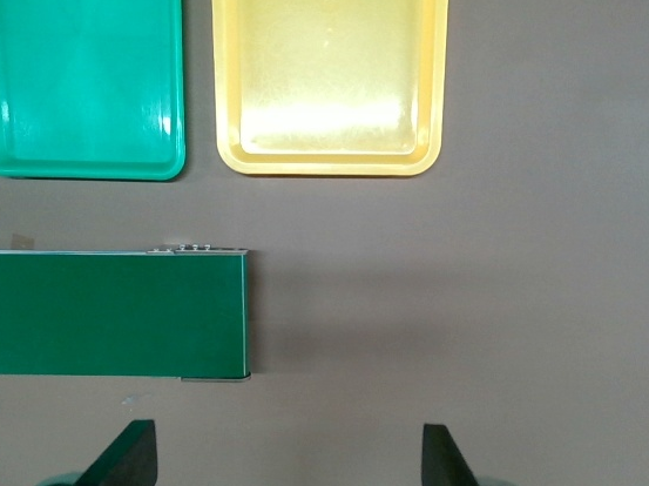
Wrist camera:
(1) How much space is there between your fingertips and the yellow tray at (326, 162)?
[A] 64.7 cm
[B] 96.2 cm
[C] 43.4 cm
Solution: C
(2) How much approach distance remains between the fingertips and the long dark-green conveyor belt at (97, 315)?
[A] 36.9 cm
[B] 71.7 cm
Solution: A
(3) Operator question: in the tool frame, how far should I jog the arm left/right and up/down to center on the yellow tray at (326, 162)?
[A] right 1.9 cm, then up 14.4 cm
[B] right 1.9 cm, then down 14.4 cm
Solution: A
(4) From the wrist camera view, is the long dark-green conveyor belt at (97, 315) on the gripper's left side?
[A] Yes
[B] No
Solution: A
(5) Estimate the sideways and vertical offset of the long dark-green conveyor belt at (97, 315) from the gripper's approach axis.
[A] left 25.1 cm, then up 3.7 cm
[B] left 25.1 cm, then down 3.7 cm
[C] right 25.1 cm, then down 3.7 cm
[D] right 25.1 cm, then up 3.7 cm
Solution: B
